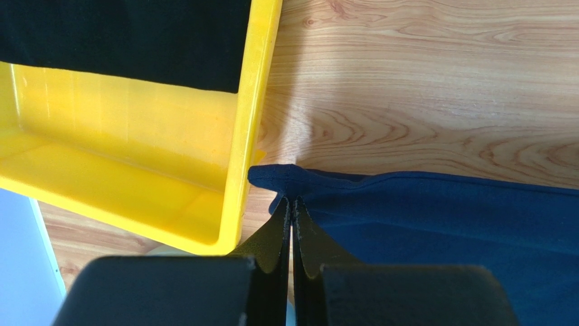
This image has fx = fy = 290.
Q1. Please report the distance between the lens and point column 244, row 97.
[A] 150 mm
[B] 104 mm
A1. A

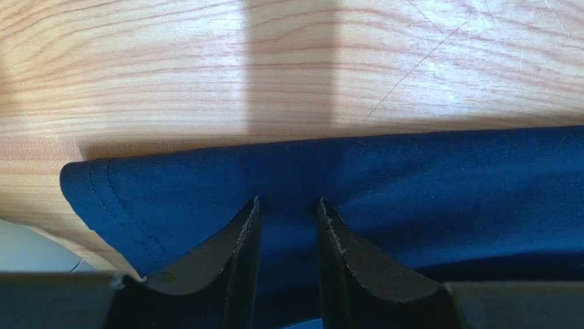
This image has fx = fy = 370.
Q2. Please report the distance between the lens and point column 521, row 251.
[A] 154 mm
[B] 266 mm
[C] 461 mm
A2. A

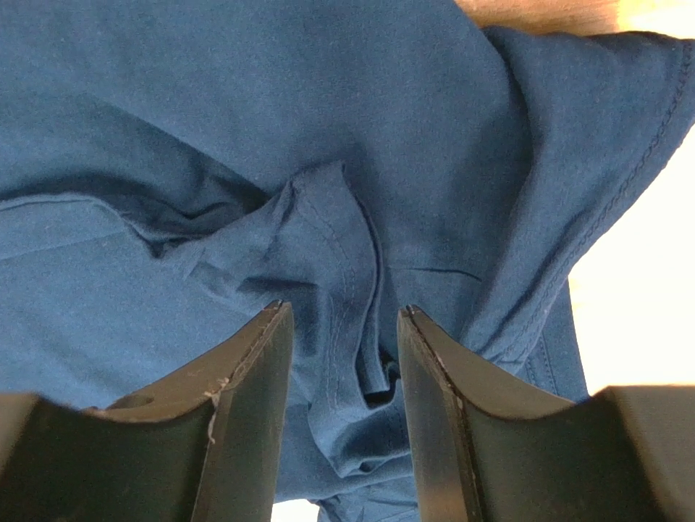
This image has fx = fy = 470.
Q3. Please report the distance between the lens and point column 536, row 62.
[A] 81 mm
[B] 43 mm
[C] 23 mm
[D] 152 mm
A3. D

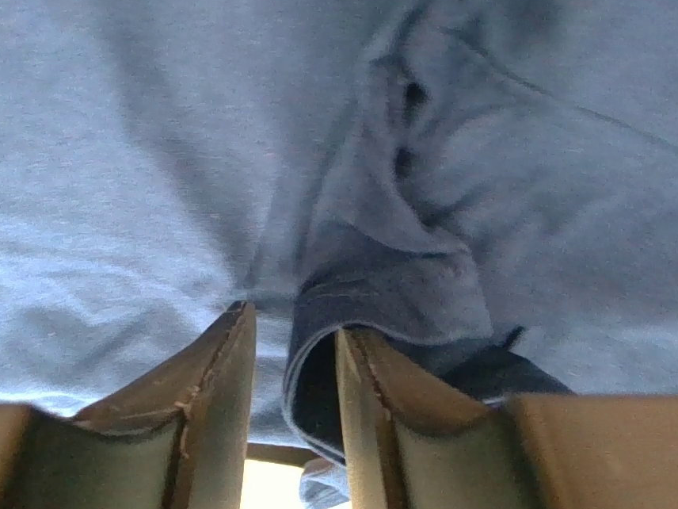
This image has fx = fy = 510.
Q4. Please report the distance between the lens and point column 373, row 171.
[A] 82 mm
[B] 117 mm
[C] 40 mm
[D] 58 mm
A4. B

